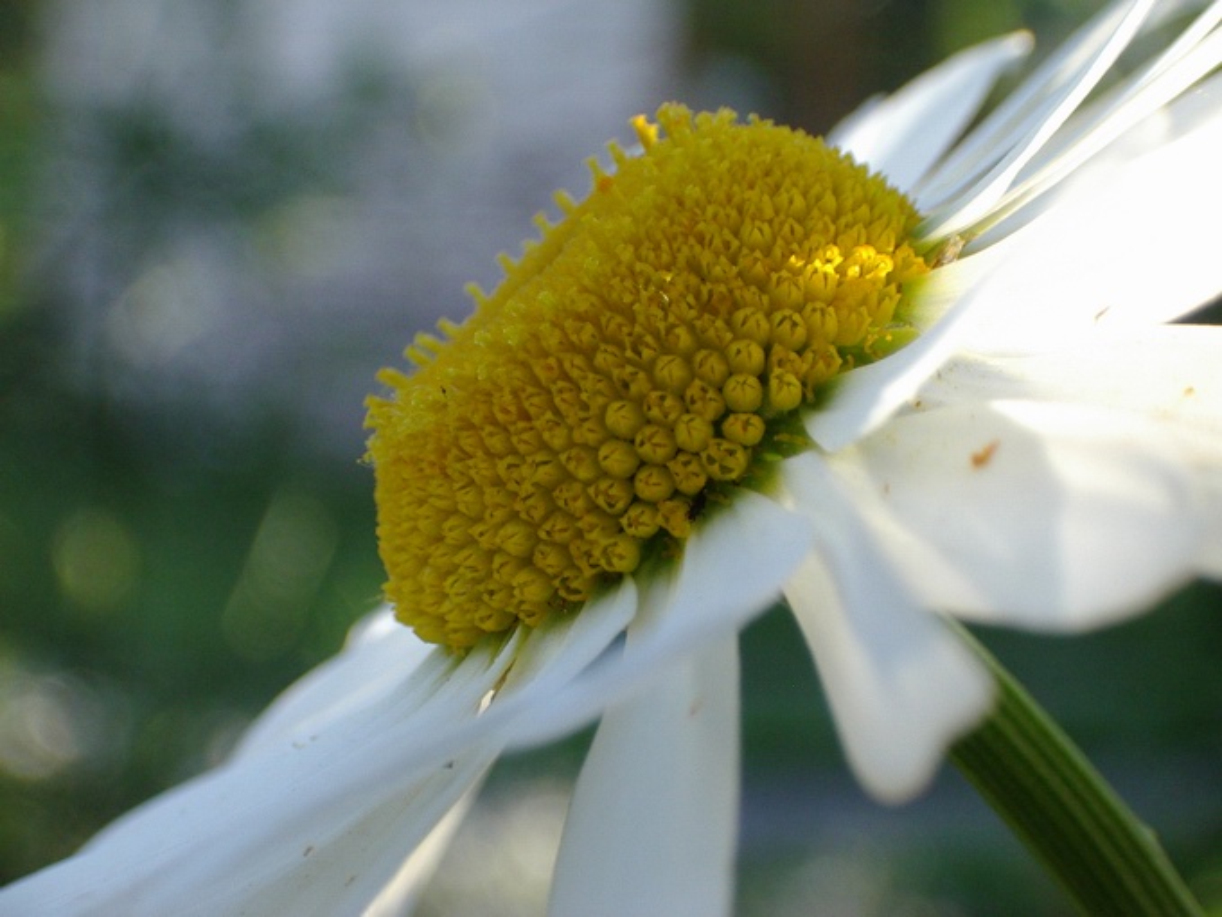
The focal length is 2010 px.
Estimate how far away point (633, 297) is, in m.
0.058
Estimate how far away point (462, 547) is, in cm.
6.1
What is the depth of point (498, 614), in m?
0.060
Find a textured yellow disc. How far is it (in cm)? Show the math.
Pixel: (628, 371)
Opposite edges: (390, 587), (859, 166)
Span in the image = √((859 - 390)² + (587 - 166)²) = 630 px
Actual span ≈ 1.8 cm
Depth = focal length · actual span / span in the image = 2010 · 1.8 / 630 = 5.7 cm
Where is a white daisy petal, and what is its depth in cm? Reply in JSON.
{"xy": [1028, 509], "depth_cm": 4.6}
